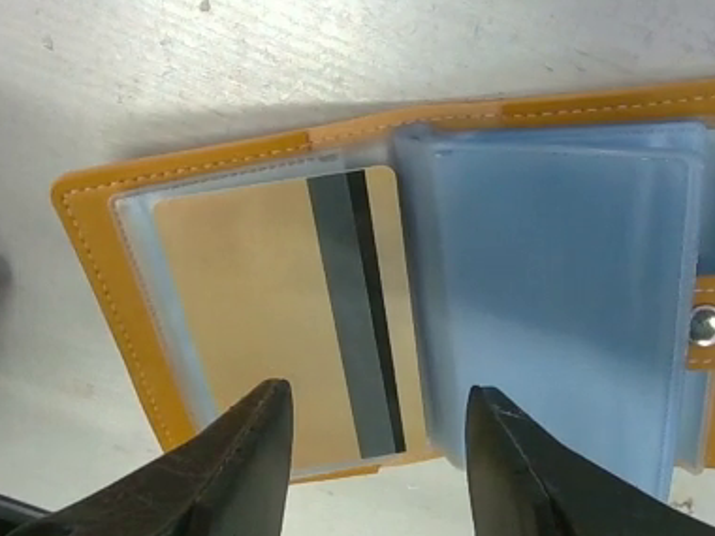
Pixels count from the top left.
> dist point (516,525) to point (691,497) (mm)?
About 153 mm apart.
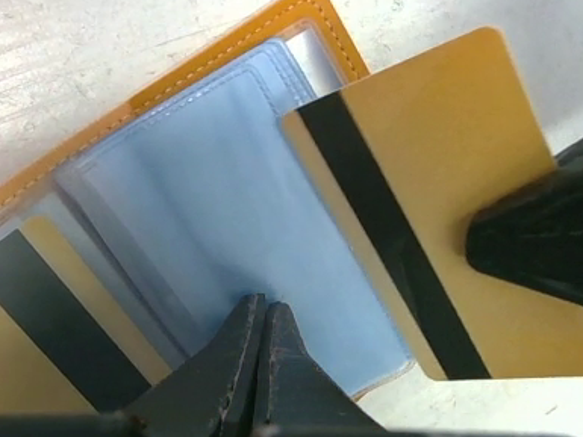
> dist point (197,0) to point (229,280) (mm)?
About 68 mm apart.
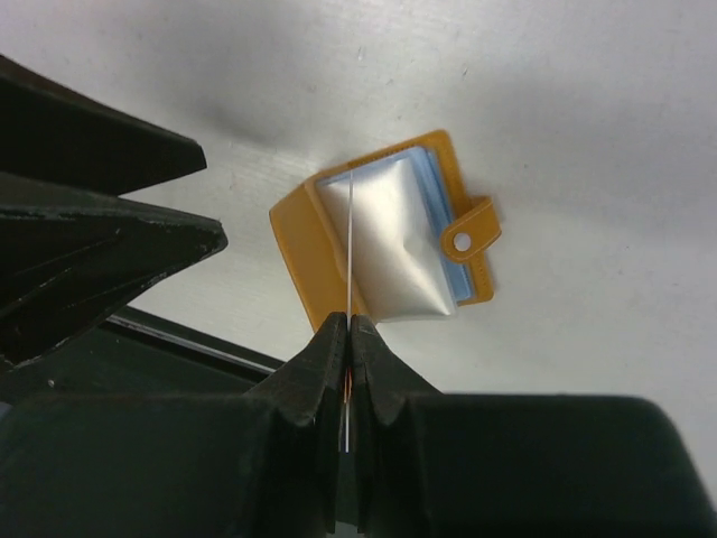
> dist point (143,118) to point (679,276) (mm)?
About 327 mm apart.
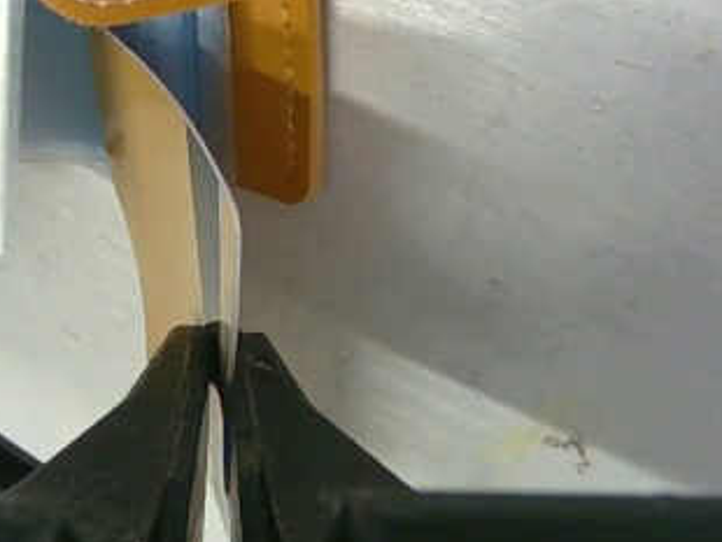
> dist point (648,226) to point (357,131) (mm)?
About 41 mm apart.
